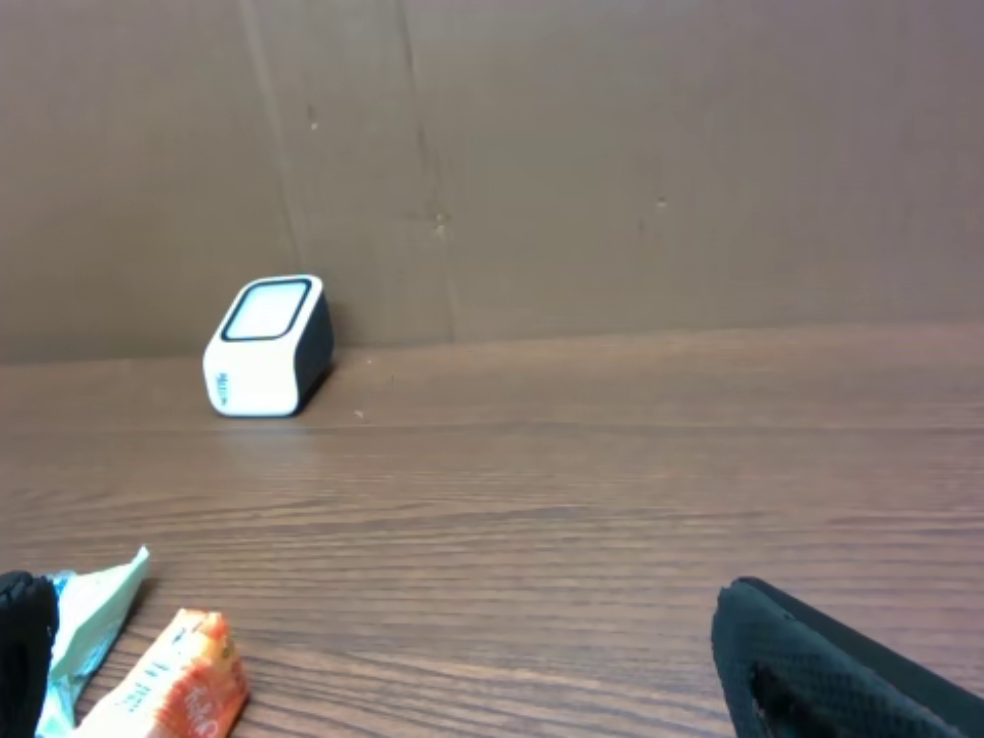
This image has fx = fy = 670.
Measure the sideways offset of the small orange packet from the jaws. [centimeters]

8.9 to the left

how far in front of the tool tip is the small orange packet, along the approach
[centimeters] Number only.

11.5

